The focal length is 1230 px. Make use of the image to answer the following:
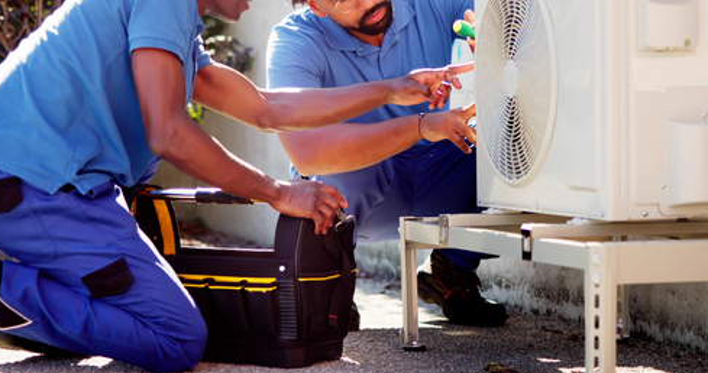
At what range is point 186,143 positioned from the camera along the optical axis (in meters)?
3.28

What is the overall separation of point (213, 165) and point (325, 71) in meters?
0.91

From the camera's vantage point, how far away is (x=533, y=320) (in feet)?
14.4

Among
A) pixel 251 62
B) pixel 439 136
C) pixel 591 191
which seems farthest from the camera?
pixel 251 62

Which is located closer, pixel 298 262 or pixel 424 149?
pixel 298 262

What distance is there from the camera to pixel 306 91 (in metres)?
3.90

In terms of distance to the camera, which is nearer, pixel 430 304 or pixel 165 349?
pixel 165 349

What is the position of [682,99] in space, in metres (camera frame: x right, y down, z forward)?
(0.78, -0.21, 2.89)

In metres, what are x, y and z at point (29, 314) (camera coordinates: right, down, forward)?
(-0.87, 0.34, 3.35)

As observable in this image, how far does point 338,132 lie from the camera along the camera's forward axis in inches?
150

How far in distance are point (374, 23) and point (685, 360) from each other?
57.8 inches

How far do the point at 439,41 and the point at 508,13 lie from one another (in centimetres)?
88

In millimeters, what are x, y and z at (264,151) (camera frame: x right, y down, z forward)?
(-477, -190, 6580)

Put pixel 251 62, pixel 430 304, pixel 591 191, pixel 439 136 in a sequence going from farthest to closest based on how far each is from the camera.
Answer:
pixel 251 62
pixel 430 304
pixel 439 136
pixel 591 191

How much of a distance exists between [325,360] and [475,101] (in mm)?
861

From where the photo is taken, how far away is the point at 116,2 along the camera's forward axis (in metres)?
3.40

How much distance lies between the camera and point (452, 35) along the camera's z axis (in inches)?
164

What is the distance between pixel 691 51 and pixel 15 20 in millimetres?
4204

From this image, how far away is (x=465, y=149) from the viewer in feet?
12.9

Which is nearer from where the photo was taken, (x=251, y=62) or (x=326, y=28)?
(x=326, y=28)

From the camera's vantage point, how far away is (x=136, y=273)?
3.36 meters

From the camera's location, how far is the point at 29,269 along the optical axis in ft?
11.1

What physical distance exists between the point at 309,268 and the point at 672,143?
1.07m
